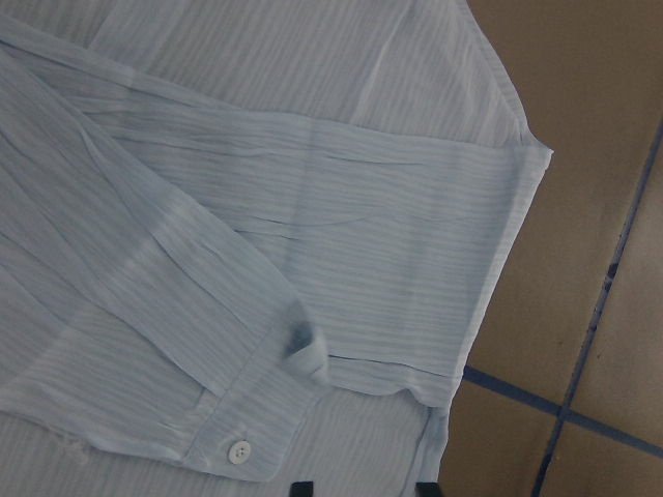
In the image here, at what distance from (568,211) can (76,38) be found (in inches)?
14.03

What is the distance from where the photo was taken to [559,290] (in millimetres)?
391

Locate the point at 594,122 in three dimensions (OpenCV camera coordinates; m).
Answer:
(0.215, -0.106, 0.395)

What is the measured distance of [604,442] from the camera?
0.437 metres

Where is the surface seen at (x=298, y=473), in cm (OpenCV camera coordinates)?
(-2.0, 13.1, 28.3)

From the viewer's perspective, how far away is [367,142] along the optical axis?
28.9 cm

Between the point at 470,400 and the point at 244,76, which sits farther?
the point at 470,400

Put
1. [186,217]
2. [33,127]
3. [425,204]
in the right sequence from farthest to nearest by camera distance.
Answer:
[425,204]
[186,217]
[33,127]

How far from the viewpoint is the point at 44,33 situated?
0.676ft

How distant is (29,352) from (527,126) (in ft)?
1.121

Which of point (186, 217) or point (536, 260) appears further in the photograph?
point (536, 260)

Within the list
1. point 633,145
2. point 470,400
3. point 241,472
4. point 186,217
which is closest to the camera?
point 186,217

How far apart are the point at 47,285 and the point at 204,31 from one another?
14.2 centimetres

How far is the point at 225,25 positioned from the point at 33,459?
22.6 centimetres

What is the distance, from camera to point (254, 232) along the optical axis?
10.17 inches

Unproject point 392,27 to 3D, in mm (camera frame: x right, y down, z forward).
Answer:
(36, -135, 290)

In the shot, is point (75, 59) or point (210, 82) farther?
point (210, 82)

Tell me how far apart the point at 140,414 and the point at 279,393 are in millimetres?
73

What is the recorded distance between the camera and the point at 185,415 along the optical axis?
0.247m

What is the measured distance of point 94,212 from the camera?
220mm

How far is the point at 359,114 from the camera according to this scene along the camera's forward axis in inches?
11.24

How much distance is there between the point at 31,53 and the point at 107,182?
0.061m

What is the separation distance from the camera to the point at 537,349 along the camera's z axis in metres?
0.383
